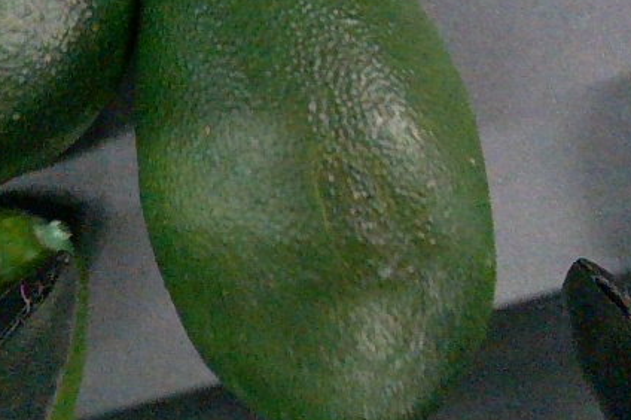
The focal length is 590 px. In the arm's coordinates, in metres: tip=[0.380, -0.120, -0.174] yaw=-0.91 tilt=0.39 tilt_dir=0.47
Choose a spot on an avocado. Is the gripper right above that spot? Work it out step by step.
Avocado: pixel (316, 154)
Spot straight below the gripper: (317, 277)
Offset right in the picture ≈ -0.005 m
Offset up in the picture ≈ 0.025 m
Picture right, in the arm's axes = (cos(yaw), sin(yaw)) = (cos(-0.91), sin(-0.91)) = (0.614, -0.790)
Picture up, in the arm's axes = (-sin(yaw), cos(yaw)) = (0.790, 0.614)
Move = offset right × picture right + offset up × picture up = -0.005 × (0.614, -0.790) + 0.025 × (0.790, 0.614) = (0.017, 0.019) m
Goal = tip + move = (0.380, -0.120) + (0.017, 0.019) = (0.397, -0.101) m
Distance to move = √(0.017² + 0.019²) = 0.025 m
Lined up (within 0.02 m)? 0.025 ≥ 0.02, so no
